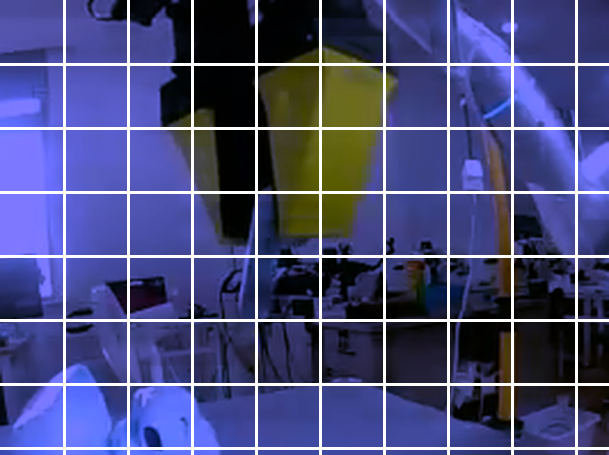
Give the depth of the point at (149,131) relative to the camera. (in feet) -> Close to 9.2 feet.
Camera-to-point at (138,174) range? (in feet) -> Close to 9.0 feet.
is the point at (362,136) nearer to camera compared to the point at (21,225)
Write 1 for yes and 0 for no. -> 1
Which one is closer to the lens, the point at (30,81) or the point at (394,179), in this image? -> That's the point at (30,81).
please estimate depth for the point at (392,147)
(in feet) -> Maybe 10.9 feet.
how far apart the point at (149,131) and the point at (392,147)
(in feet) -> Somewhere around 5.4 feet.
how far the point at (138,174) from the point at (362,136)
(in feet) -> That's roughly 9.3 feet.
